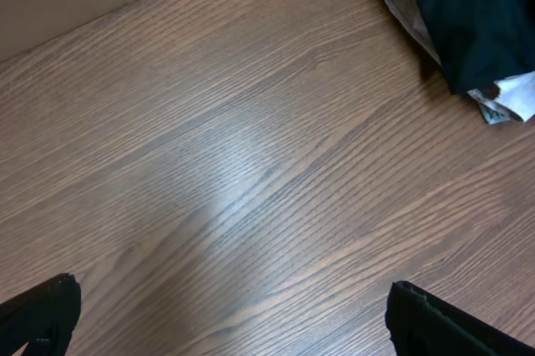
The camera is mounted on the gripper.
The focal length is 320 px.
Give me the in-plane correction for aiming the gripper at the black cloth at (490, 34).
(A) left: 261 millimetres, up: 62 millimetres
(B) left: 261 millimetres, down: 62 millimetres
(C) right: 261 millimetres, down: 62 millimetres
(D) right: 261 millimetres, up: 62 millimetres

D

